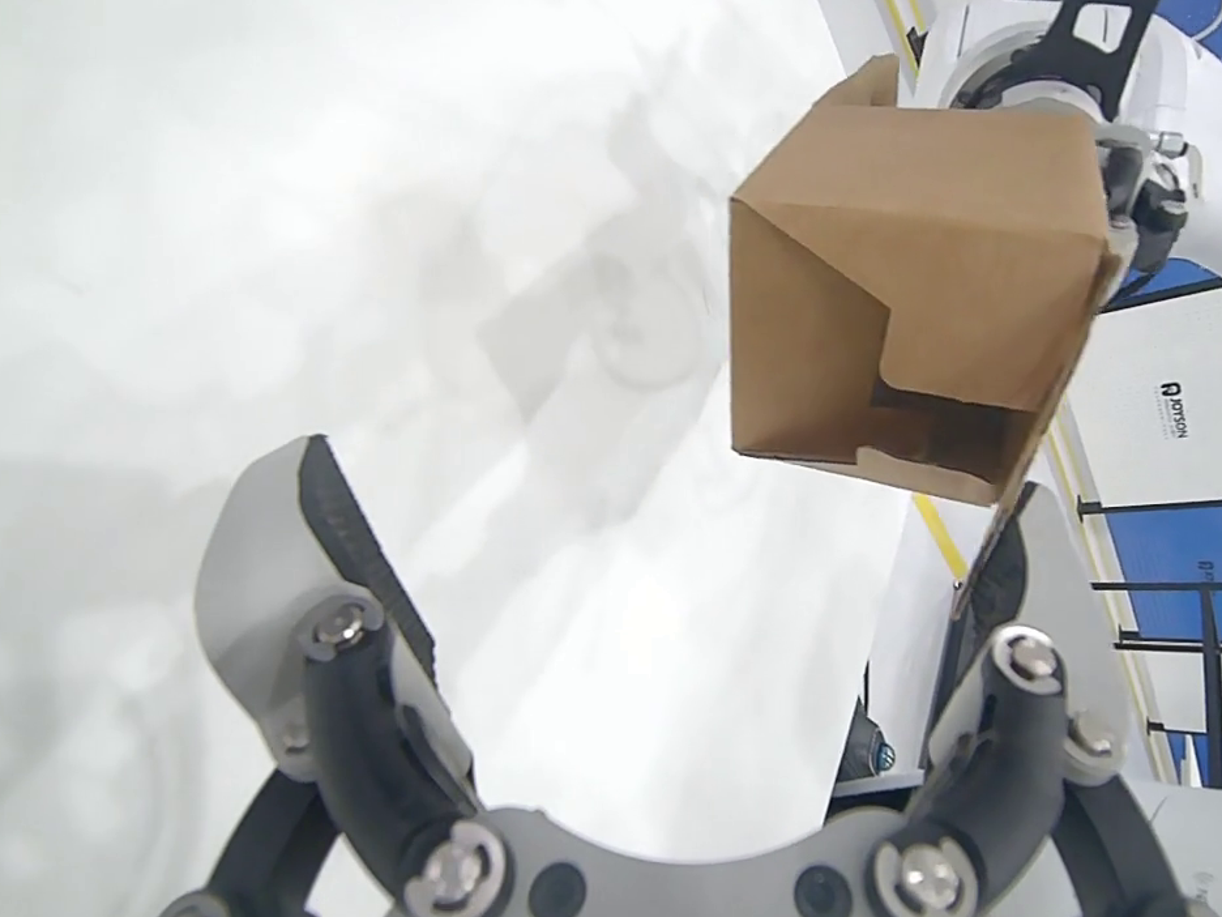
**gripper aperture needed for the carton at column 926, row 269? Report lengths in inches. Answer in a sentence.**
The carton at column 926, row 269 measures 3.2 inches across.

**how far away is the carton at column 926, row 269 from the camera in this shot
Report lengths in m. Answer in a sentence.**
The estimated depth of the carton at column 926, row 269 from the camera is 0.133 meters.

